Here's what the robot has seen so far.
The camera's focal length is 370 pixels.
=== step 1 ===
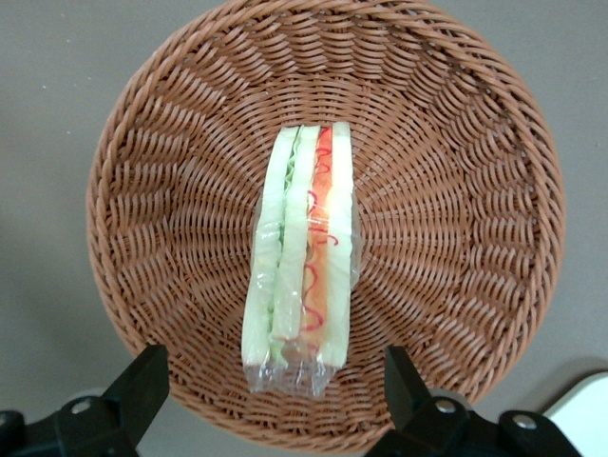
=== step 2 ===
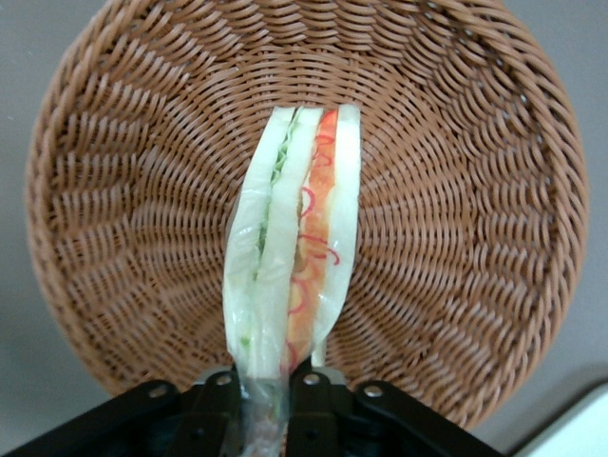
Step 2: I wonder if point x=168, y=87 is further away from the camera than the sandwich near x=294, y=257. yes
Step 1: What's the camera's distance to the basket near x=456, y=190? about 25.7 cm
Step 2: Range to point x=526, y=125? about 18.0 cm
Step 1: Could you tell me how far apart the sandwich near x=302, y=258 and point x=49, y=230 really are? about 23.6 cm
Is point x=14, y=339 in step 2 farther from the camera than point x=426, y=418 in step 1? yes
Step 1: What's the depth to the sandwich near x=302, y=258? about 17.9 cm
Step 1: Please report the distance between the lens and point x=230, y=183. about 26.4 cm
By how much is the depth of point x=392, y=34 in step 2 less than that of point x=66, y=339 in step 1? 11.9 cm
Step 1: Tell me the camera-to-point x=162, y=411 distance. about 31.5 cm
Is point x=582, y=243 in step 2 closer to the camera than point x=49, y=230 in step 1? yes
